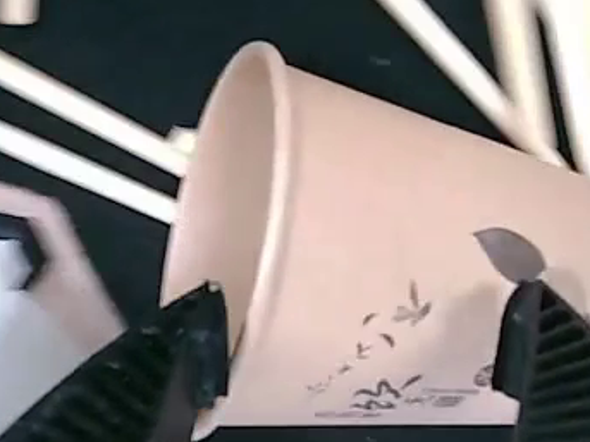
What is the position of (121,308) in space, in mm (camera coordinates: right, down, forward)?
(-46, 23, 207)

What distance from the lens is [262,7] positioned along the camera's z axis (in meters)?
0.171

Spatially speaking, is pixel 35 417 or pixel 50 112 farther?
pixel 50 112

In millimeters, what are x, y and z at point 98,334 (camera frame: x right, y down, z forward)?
(-53, 31, 209)

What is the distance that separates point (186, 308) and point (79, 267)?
0.083m

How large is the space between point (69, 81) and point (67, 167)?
0.022m

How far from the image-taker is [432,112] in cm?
18.4

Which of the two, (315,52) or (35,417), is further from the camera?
(315,52)

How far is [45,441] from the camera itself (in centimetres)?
9.7

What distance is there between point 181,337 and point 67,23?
8.7cm

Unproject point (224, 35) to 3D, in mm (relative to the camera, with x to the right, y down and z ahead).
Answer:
(-16, -42, 174)

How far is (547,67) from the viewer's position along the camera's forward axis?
17.9 centimetres

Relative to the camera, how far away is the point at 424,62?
17.8 centimetres

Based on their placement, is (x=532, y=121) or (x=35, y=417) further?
(x=532, y=121)

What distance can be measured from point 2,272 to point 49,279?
12 millimetres

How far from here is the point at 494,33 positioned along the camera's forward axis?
17.5cm

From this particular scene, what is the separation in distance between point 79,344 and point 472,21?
130mm

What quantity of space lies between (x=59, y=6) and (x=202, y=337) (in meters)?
0.088

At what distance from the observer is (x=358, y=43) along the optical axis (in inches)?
6.90

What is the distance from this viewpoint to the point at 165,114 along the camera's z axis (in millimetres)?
182

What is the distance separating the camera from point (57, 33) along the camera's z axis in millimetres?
172
